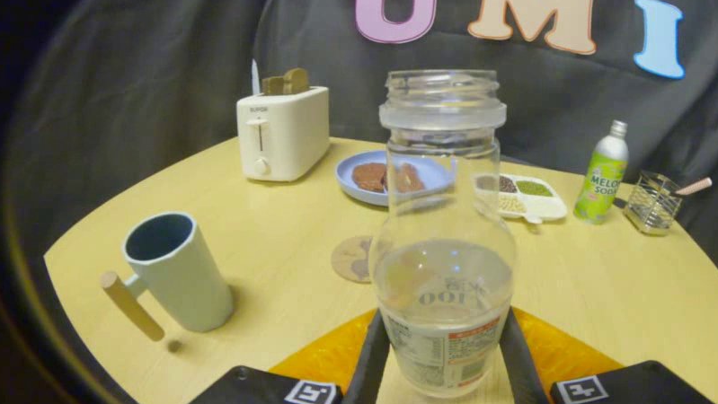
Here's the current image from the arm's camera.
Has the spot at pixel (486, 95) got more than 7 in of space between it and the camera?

No

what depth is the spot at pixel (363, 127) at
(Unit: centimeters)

About 86.2 cm

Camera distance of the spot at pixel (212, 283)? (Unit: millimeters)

About 246 mm

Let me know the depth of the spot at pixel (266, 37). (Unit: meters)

About 0.849 m

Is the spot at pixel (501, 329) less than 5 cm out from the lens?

No

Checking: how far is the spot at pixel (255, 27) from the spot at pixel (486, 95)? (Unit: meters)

About 1.084 m

